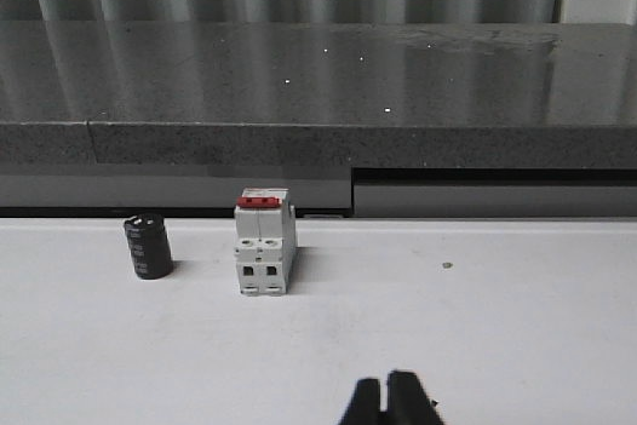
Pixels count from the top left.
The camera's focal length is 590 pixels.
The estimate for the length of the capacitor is five centimetres.
